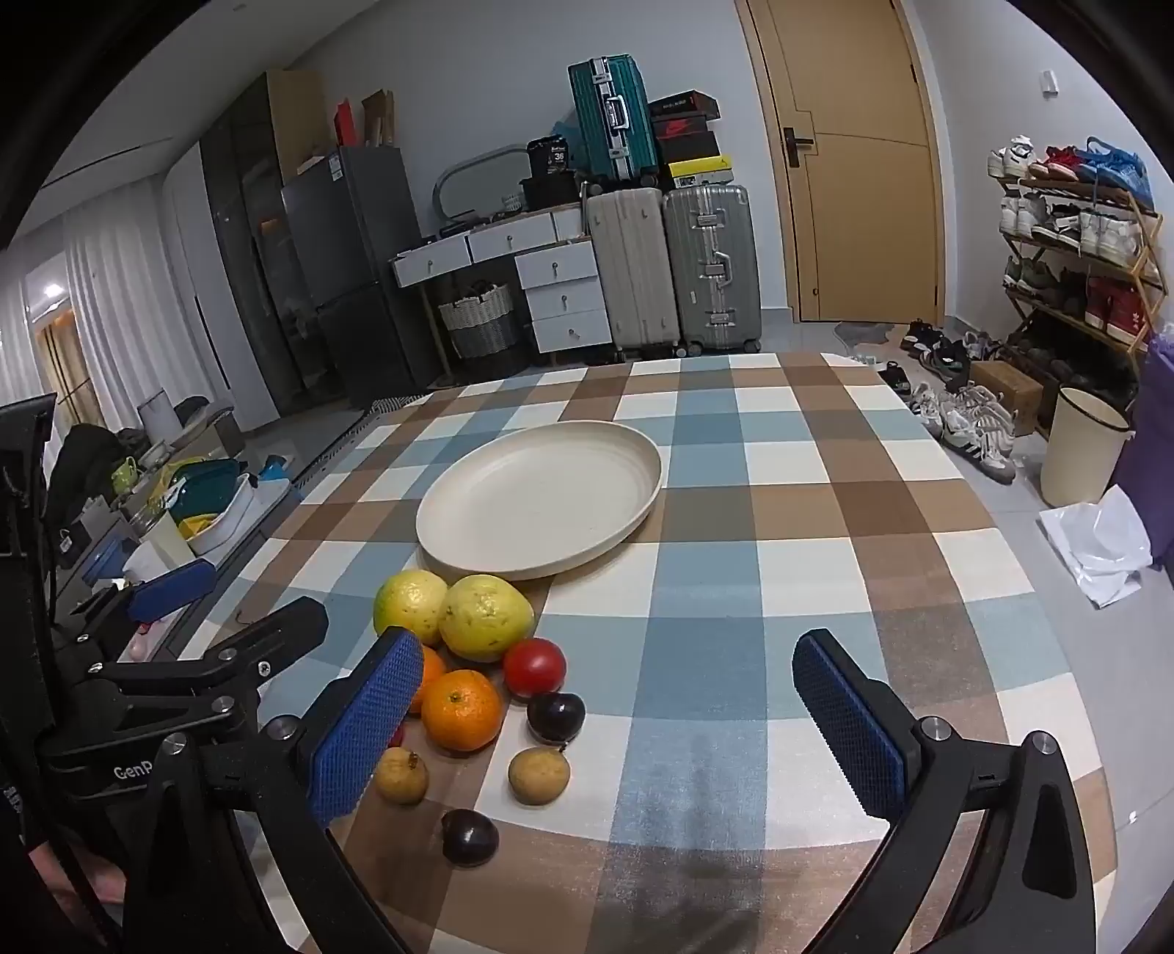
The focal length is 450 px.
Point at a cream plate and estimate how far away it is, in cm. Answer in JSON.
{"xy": [548, 498], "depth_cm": 36.6}
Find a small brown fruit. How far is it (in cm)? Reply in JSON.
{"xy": [540, 773], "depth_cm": 16.6}
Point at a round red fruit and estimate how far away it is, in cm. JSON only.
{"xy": [536, 664], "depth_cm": 21.0}
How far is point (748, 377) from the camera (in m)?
0.510
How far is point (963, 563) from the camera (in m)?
0.228
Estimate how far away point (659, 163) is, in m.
1.530
